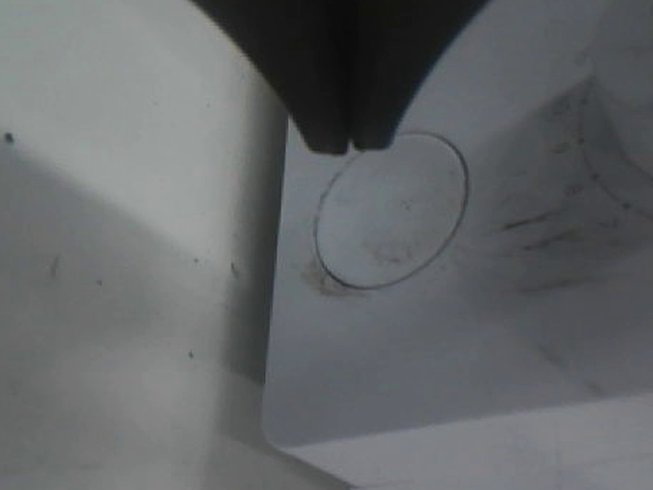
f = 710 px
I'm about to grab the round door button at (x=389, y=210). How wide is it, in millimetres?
36 mm

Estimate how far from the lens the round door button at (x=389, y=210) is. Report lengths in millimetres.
145 mm

